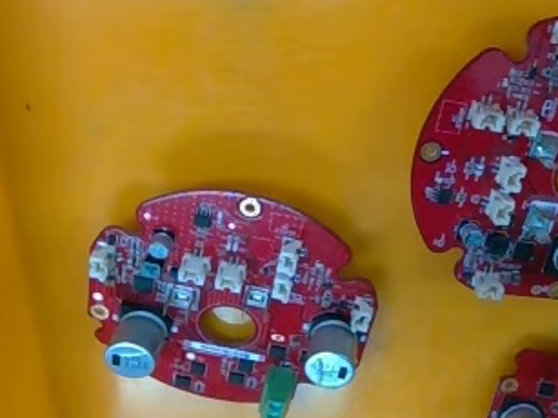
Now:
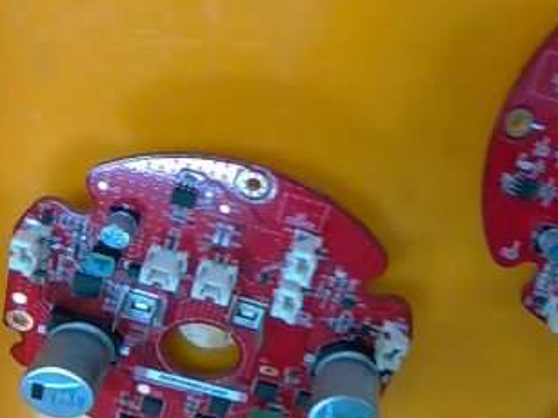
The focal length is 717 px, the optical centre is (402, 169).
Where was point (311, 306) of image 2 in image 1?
[301, 289]
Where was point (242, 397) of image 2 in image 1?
[261, 358]
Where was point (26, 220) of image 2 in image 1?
[98, 243]
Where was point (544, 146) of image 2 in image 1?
[452, 165]
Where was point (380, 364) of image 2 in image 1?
[353, 328]
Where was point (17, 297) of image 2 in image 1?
[96, 296]
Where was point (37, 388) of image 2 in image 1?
[115, 357]
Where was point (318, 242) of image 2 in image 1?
[299, 244]
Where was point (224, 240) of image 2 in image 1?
[234, 247]
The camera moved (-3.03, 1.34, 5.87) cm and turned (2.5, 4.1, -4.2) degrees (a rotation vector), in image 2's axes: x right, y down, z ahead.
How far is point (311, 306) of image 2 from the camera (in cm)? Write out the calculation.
In image 1: (301, 289)
Lens distortion: small
Without the rotation = (301, 289) rotated by (-2.5, -4.1, 4.2) degrees = (237, 313)
Disparity in x = 237 - 311 = -74 px
Pixels from centre = 237 - 402 = -165 px
Depth = (focal length * move right - pixels from centre * move ahead) / disparity = (717 * (-3.03) - (-165) * 5.87) / (-74) = (-2172.51 - (-968.55)) / (-74) = -1203.96 / (-74) = 16.3 cm
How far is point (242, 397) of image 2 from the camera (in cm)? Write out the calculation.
In image 1: (261, 358)
Lens distortion: small
Without the rotation = (261, 358) rotated by (-2.5, -4.1, 4.2) degrees = (190, 382)
Disparity in x = 190 - 242 = -52 px
Pixels from centre = 190 - 402 = -212 px
Depth = (focal length * move right - pixels from centre * move ahead) / disparity = (717 * (-3.03) - (-212) * 5.87) / (-52) = (-2172.51 - (-1244.44)) / (-52) = -928.07 / (-52) = 17.8 cm
